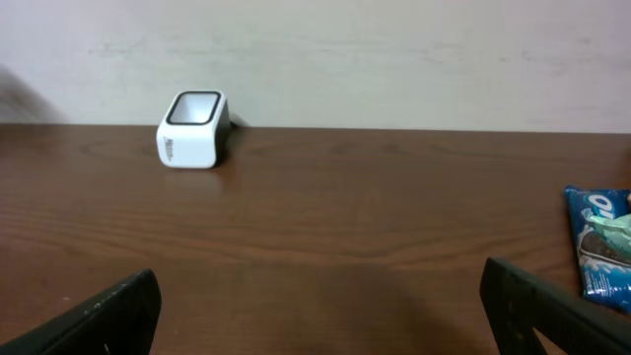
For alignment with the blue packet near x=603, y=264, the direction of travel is right.
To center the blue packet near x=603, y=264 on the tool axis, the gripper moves 26 centimeters to the right and 12 centimeters down.
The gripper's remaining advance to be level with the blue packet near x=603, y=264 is 16 centimeters.
